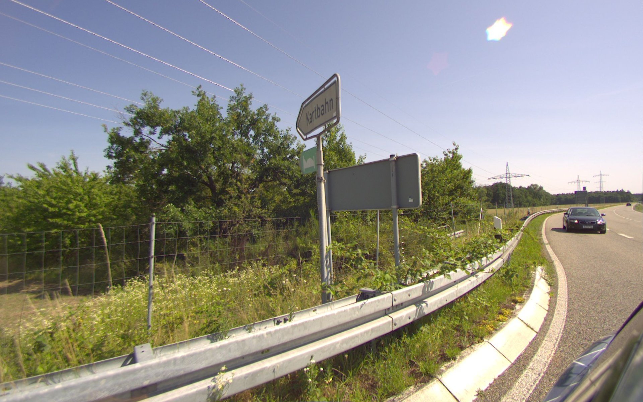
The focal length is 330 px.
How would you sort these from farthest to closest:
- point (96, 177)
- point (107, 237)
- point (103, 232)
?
point (96, 177)
point (103, 232)
point (107, 237)

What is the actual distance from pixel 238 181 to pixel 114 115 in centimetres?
604

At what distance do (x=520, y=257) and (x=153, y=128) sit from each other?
44.9ft

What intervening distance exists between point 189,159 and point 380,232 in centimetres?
686

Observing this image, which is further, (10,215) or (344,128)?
(10,215)

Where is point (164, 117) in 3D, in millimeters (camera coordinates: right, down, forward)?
(-5878, -2944, 12777)

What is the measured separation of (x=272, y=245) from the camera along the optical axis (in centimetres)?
1099

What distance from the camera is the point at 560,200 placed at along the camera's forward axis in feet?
187

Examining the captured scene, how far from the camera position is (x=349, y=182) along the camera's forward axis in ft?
19.7

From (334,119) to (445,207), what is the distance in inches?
851

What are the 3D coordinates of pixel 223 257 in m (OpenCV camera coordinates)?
(-3.62, 2.26, 12.89)

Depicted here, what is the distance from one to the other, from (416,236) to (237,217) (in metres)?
6.54

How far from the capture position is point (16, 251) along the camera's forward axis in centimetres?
1759

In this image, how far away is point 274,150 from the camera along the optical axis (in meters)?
13.6

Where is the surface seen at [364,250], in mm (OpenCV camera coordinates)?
(1362, 1475, 9524)

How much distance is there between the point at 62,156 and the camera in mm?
16754

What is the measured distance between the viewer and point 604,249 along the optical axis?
1105 centimetres

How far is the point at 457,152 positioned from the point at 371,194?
17.5 m

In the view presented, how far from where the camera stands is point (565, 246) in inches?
454

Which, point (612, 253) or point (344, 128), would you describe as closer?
point (612, 253)

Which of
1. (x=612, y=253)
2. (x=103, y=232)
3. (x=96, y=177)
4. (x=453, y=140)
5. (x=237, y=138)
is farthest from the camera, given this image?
(x=453, y=140)

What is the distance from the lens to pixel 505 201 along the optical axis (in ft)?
78.2

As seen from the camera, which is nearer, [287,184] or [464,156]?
[287,184]
